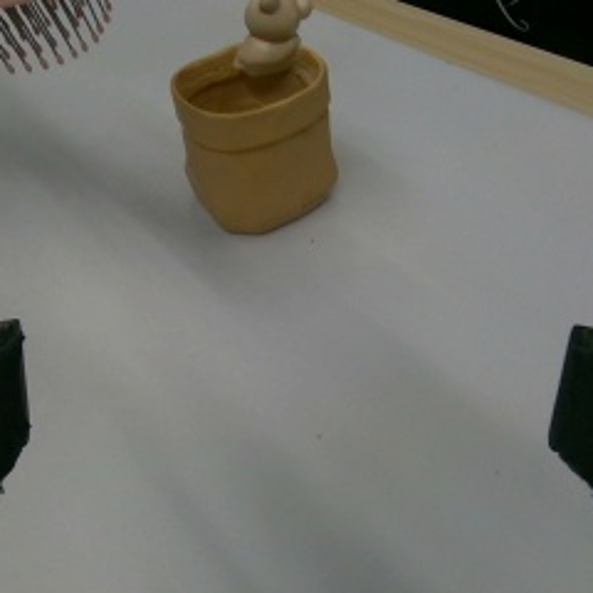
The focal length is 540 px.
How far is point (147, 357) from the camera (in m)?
0.26
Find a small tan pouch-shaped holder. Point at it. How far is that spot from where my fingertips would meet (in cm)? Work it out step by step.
Where the fingertips would meet: pixel (276, 327), depth ≈ 11.2 cm
Small tan pouch-shaped holder: pixel (255, 117), depth ≈ 24.2 cm
Ahead = object depth − fingertip depth = 24.2 − 11.2 = 13.0 cm
Right of the fingertips ≈ 0.1 cm
Down from the fingertips ≈ -8.7 cm
Distance = √(ahead² + right² + down²) = √(13.0² + 0.1² + (-8.7)²) = 15.6 cm
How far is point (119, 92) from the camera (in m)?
0.41
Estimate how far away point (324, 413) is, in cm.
23.0
